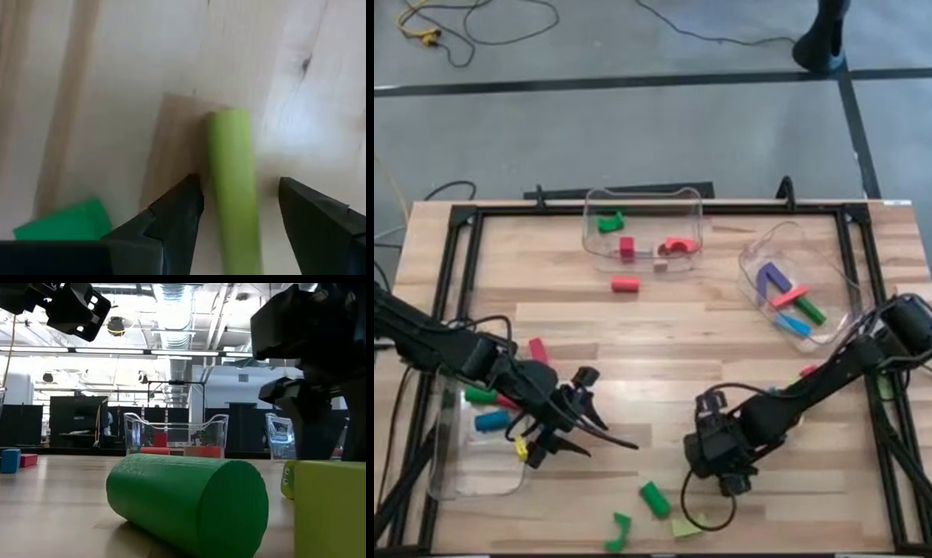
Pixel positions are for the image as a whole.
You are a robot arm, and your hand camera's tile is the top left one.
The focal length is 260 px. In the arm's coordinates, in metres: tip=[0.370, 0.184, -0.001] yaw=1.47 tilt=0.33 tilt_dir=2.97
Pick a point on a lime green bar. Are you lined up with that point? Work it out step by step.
Lime green bar: pixel (231, 185)
Where the gripper would land: (241, 187)
Offset right in the image ≈ -0.005 m
Offset up in the image ≈ 0.004 m
Image right, in the arm's axes = (cos(yaw), sin(yaw)) = (cos(1.47), sin(1.47)) = (0.101, 0.995)
Image up, in the arm's axes = (-sin(yaw), cos(yaw)) = (-0.995, 0.101)
Move = offset right × image right + offset up × image up = -0.005 × (0.101, 0.995) + 0.004 × (-0.995, 0.101) = (-0.004, -0.005) m
Target = tip + move = (0.370, 0.184) + (-0.004, -0.005) = (0.366, 0.179) m
Distance to move = √((-0.004)² + (-0.005)²) = 0.006 m
Lined up (within 0.02 m)? 0.006 < 0.02, so yes
